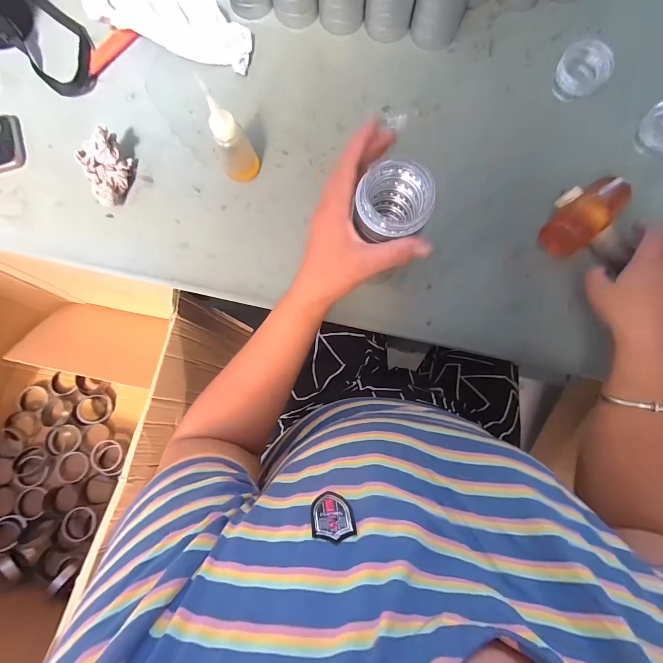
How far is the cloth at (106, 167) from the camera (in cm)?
44.3
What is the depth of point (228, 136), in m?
0.379
